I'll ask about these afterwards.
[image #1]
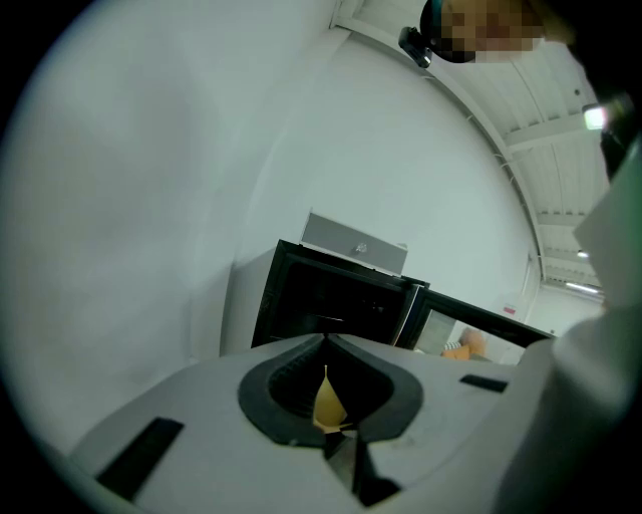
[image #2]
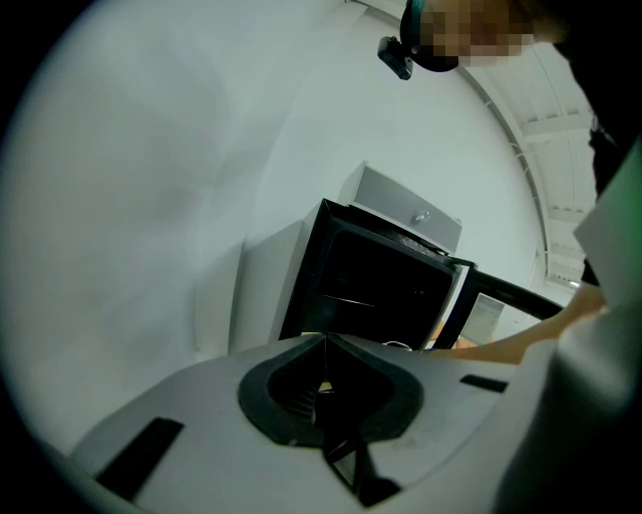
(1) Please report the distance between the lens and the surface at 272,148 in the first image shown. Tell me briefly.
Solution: Depth: 20.7 inches.
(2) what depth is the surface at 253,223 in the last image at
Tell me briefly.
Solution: Looks like 19.1 inches.
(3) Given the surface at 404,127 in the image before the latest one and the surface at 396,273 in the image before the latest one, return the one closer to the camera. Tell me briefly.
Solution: The surface at 396,273 in the image before the latest one is nearer.
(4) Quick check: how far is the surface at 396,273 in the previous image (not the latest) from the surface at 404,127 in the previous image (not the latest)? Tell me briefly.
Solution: About 36.0 inches, straight-line.
